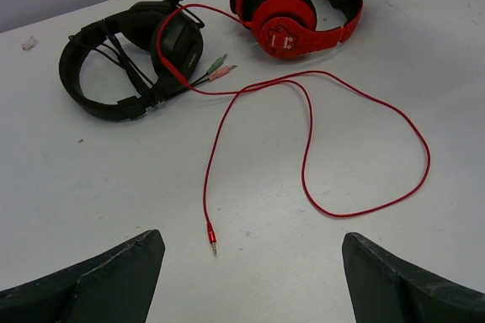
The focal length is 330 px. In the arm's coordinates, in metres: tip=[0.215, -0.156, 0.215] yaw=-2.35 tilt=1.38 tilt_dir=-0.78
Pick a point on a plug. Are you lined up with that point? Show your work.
Plug: at (210, 238)
Where the gripper would land if lowered vertically: (260, 315)
Gap right in the image ≈ -0.055 m
Gap up in the image ≈ 0.081 m
Image right, in the arm's axes = (cos(yaw), sin(yaw)) = (cos(-2.35), sin(-2.35)) = (-0.703, -0.711)
Image up, in the arm's axes = (-sin(yaw), cos(yaw)) = (0.711, -0.703)
Move = gap right × image right + gap up × image up = -0.055 × (-0.703, -0.711) + 0.081 × (0.711, -0.703) = (0.096, -0.018) m
Target = tip + move = (0.215, -0.156) + (0.096, -0.018) = (0.311, -0.174) m
Distance to move = √(0.096² + (-0.018)²) = 0.098 m
Lined up (within 0.02 m)? 0.098 ≥ 0.02, so no
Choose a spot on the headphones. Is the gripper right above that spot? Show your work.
Headphones: at (291, 27)
Where the gripper would land if lowered vertically: (260, 315)
Gap right in the image ≈ 0.040 m
Gap up in the image ≈ 0.346 m
Image right, in the arm's axes = (cos(yaw), sin(yaw)) = (cos(-2.35), sin(-2.35)) = (-0.703, -0.711)
Image up, in the arm's axes = (-sin(yaw), cos(yaw)) = (0.711, -0.703)
Move = gap right × image right + gap up × image up = 0.040 × (-0.703, -0.711) + 0.346 × (0.711, -0.703) = (0.218, -0.272) m
Target = tip + move = (0.215, -0.156) + (0.218, -0.272) = (0.433, -0.428) m
Distance to move = √(0.218² + (-0.272)²) = 0.349 m
Lined up (within 0.02 m)? 0.349 ≥ 0.02, so no
